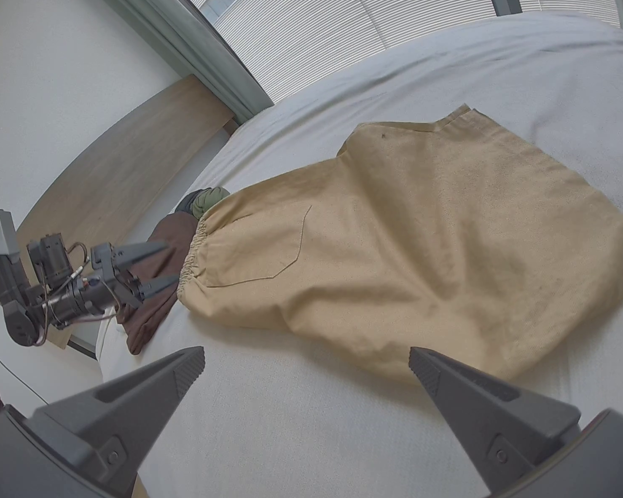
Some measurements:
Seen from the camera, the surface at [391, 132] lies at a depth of 213 mm.
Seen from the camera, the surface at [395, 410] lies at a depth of 113 mm.
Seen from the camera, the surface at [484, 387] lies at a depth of 51 mm.
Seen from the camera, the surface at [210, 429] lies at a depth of 166 mm.
